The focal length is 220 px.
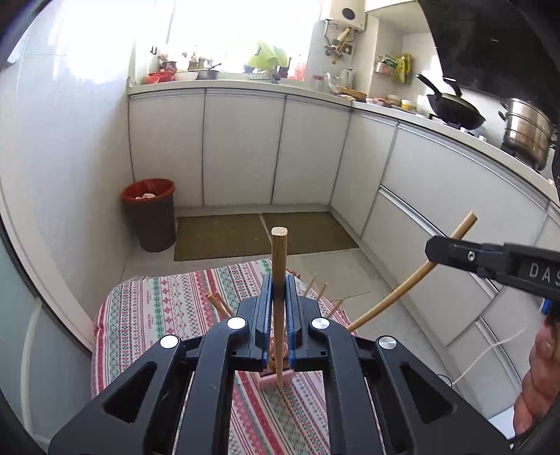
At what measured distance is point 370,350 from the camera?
0.227 ft

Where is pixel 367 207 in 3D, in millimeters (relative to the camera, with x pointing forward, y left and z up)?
(1049, -451, 108)

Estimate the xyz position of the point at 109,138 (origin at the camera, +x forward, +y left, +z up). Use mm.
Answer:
(604, 683, 361)

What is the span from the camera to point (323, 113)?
103.9 centimetres

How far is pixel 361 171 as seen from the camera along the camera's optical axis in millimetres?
1063

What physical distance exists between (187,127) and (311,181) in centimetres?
77.4

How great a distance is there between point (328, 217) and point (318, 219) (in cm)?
8.6

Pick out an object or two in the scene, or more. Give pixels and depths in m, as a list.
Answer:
- pink holder (271, 378): 0.267 m
- tabletop (147, 315): 0.402 m

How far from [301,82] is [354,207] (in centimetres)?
104.5

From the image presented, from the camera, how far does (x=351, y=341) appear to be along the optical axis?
6.8 centimetres

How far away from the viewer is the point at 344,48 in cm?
121.1

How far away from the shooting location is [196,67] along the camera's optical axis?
1119mm

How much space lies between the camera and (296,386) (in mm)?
334

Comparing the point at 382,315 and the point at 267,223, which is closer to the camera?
the point at 382,315

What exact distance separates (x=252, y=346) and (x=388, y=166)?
99.6 cm

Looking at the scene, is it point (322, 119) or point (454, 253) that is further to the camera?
point (322, 119)

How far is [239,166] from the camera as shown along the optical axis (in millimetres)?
1097

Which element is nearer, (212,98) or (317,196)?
(212,98)
